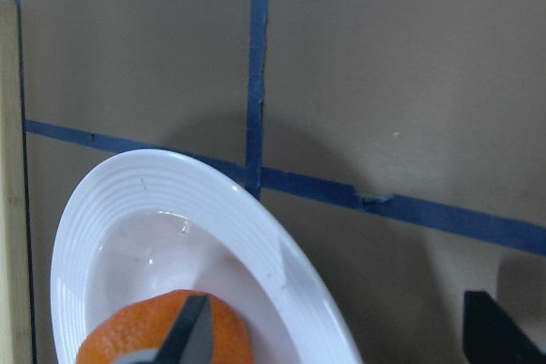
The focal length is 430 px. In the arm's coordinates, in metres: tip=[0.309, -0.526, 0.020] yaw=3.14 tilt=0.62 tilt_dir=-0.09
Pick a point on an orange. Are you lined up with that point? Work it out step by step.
Orange: pixel (141, 326)
Going straight down, the gripper lands at: (335, 307)
Gap right in the picture ≈ -0.077 m
Gap up in the picture ≈ -0.015 m
Picture right, in the arm's axes = (cos(yaw), sin(yaw)) = (cos(3.14), sin(3.14)) = (-1.000, 0.002)
Picture up, in the arm's axes = (-sin(yaw), cos(yaw)) = (-0.002, -1.000)
Move = gap right × picture right + gap up × picture up = -0.077 × (-1.000, 0.002) + (-0.015) × (-0.002, -1.000) = (0.077, 0.015) m
Goal = tip + move = (0.309, -0.526) + (0.077, 0.015) = (0.386, -0.511) m
Length of the move = √(0.077² + 0.015²) = 0.078 m
Lined up (within 0.02 m)? 0.078 ≥ 0.02, so no
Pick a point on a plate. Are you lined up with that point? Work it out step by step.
Plate: pixel (155, 222)
Going straight down, the gripper lands at: (335, 307)
Gap right in the picture ≈ -0.100 m
Gap up in the picture ≈ 0.021 m
Picture right, in the arm's axes = (cos(yaw), sin(yaw)) = (cos(3.14), sin(3.14)) = (-1.000, 0.002)
Picture up, in the arm's axes = (-sin(yaw), cos(yaw)) = (-0.002, -1.000)
Move = gap right × picture right + gap up × picture up = -0.100 × (-1.000, 0.002) + 0.021 × (-0.002, -1.000) = (0.100, -0.021) m
Goal = tip + move = (0.309, -0.526) + (0.100, -0.021) = (0.409, -0.547) m
Length of the move = √(0.100² + (-0.021)²) = 0.102 m
Lined up (within 0.02 m)? 0.102 ≥ 0.02, so no
